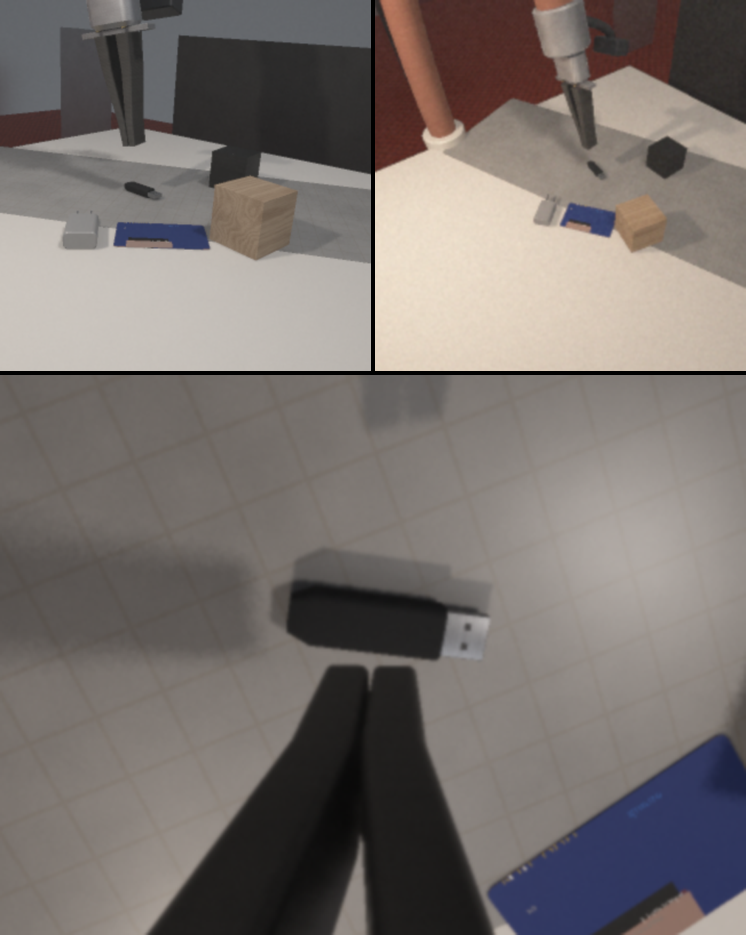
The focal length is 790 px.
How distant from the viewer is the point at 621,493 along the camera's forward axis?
0.675ft

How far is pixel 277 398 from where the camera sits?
0.623 feet

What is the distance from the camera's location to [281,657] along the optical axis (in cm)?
20.8

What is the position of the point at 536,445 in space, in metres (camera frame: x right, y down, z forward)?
(0.042, -0.054, 0.200)

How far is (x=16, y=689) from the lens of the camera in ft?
0.666

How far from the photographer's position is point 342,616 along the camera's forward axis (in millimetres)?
196

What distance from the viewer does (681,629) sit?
0.219 meters

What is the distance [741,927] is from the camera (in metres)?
0.252

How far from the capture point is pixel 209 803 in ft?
0.714

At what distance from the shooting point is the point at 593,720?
8.81 inches
